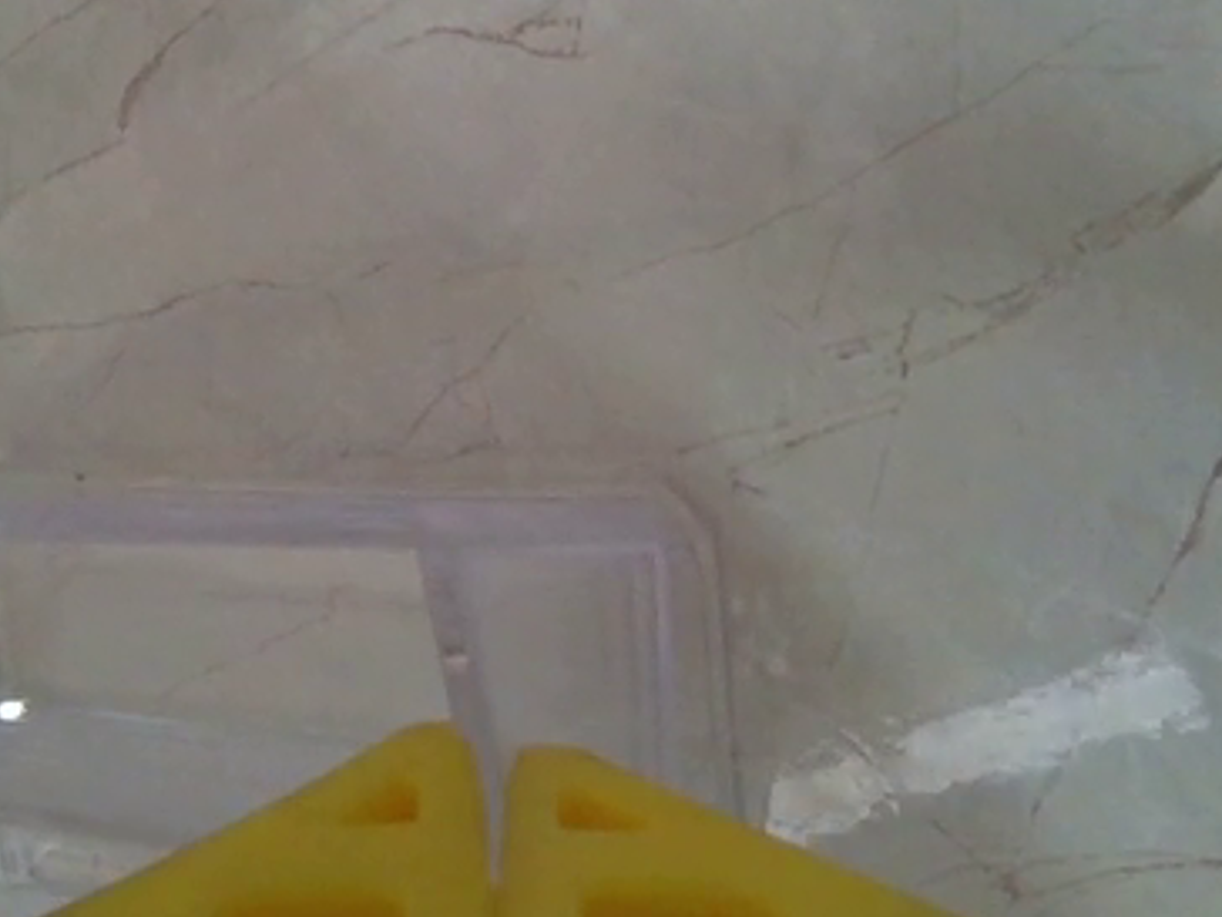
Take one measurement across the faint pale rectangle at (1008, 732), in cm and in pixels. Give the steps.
True span ~ 4.5 cm
Edge pixels: (770, 803), (1189, 680)
Span in the image = sqrt((1189 - 770)**2 + (803 - 680)**2) = 437 px
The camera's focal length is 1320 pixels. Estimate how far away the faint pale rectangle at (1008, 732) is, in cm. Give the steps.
Distance = focal length * true span / span in the image = 1320 * 4.5 / 437 = 13.6 cm
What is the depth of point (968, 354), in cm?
12.9
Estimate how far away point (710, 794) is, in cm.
14.9
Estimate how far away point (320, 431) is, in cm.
15.8
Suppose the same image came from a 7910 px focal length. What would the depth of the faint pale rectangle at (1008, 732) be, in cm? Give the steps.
Distance = focal length * true span / span in the image = 7910 * 4.5 / 437 = 81.5 cm
